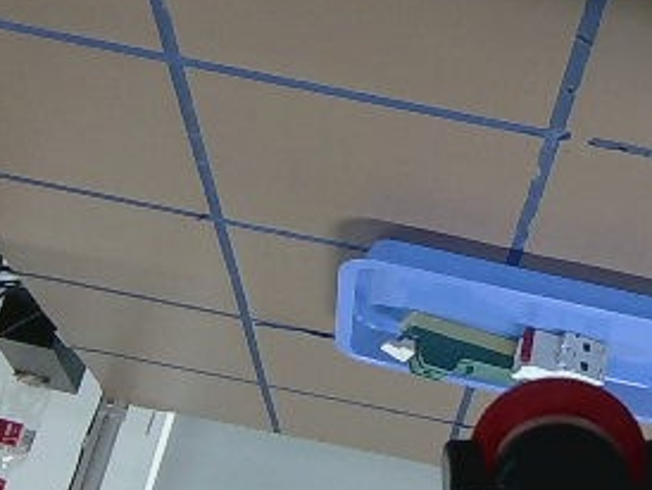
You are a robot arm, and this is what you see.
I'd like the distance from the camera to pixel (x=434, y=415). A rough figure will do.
around 51 in
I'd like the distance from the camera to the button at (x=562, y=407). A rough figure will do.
around 11 in
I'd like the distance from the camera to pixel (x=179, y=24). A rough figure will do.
around 26 in
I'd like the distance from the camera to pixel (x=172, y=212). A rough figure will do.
around 36 in
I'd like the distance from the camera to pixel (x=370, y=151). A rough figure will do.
around 29 in
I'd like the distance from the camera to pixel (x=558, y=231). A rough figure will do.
around 31 in
